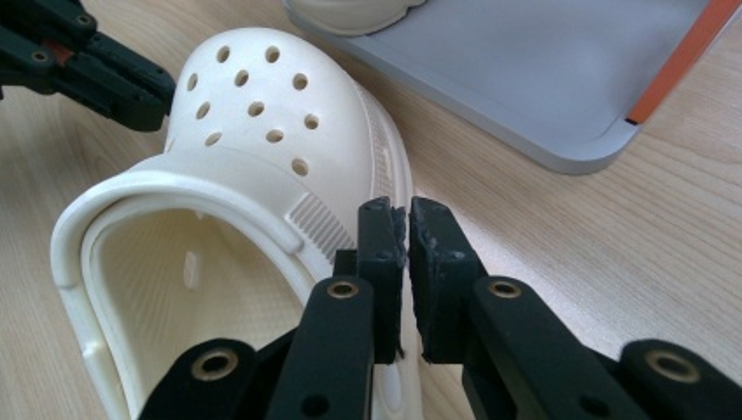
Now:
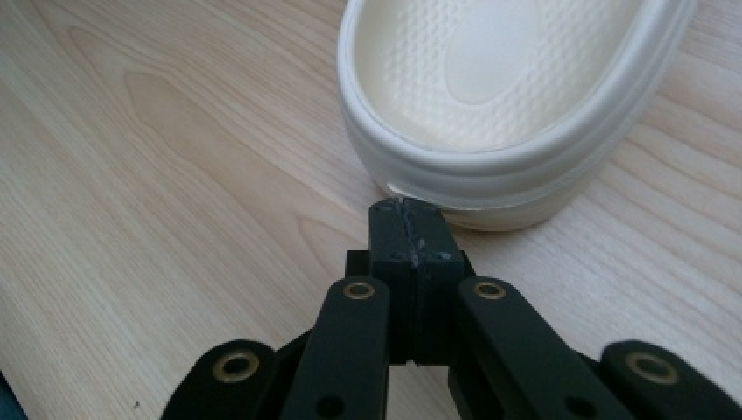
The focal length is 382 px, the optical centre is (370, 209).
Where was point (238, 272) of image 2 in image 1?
hidden
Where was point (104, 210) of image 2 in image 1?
hidden
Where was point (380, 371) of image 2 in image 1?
on the gripper
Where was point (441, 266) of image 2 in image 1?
on the gripper
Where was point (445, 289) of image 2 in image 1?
on the gripper
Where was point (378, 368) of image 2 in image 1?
on the gripper
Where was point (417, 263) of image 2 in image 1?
on the gripper
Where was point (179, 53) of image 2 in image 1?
hidden
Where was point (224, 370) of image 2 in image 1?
on the gripper
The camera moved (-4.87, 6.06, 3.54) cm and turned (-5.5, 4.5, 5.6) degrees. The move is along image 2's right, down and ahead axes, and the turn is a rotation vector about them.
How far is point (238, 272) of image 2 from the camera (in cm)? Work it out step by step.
Same point in image 1: hidden, so can't triangulate
Depth by eye ≈ 14.6 cm
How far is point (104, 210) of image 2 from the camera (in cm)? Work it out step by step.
Same point in image 1: hidden, so can't triangulate
Depth by eye ≈ 17.0 cm
